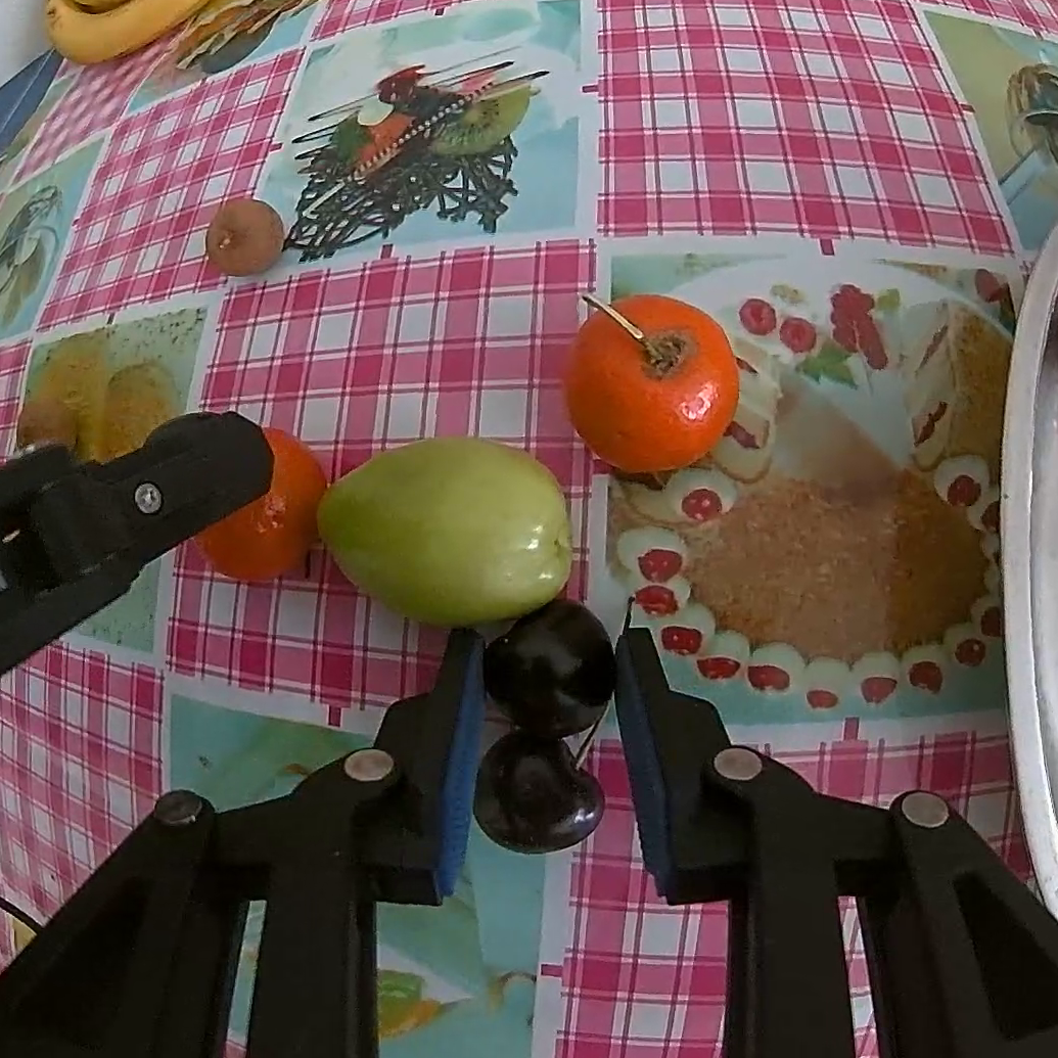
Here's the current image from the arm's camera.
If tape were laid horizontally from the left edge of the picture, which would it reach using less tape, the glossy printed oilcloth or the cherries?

the cherries

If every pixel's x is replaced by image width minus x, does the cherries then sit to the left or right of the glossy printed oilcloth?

right

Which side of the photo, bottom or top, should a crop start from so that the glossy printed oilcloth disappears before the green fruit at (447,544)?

top

